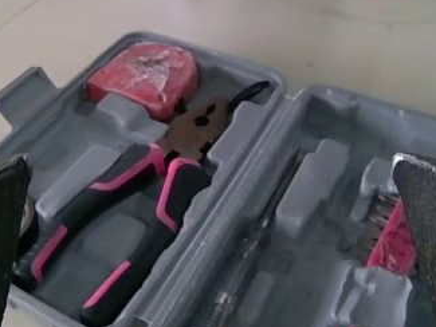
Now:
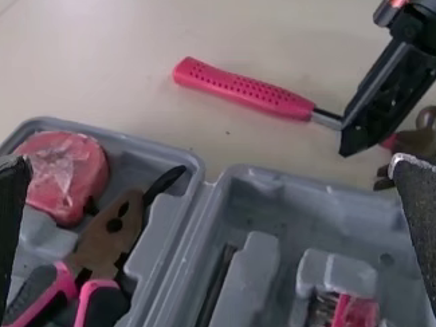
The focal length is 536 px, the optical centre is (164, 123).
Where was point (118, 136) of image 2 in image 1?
[210, 52]
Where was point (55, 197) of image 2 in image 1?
[151, 94]
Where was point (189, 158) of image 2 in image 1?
[273, 76]
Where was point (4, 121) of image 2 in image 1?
[107, 36]
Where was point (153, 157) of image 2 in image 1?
[240, 72]
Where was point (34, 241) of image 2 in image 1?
[130, 127]
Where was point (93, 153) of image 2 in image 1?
[187, 63]
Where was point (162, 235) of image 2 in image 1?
[244, 132]
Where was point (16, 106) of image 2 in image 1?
[118, 25]
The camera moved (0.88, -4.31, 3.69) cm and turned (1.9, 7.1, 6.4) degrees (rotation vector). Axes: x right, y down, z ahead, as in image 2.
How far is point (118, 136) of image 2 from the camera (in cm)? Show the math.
Match in image 1: (210, 52)
Lens distortion: small
With the camera's turn undone = (210, 52) rotated by (-1.9, -7.1, -6.4) degrees = (136, 69)
Shift in y = 69 - 136 = -67 px
Pixels from centre = 69 - 123 = -54 px
Depth = (focal length · move down - pixels from centre · move ahead) / shift = (536 · (-4.31) - (-54) · 3.69) / (-67) = (-2310.16 - (-199.26)) / (-67) = -2110.9 / (-67) = 31.5 cm
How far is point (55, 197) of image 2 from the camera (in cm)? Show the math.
Match in image 1: (151, 94)
Lens distortion: small
With the camera's turn undone = (151, 94) rotated by (-1.9, -7.1, -6.4) degrees = (82, 117)
Shift in y = 117 - 197 = -80 px
Pixels from centre = 117 - 123 = -6 px
Depth = (focal length · move down - pixels from centre · move ahead) / shift = (536 · (-4.31) - (-6) · 3.69) / (-80) = (-2310.16 - (-22.14)) / (-80) = -2288.02 / (-80) = 28.6 cm
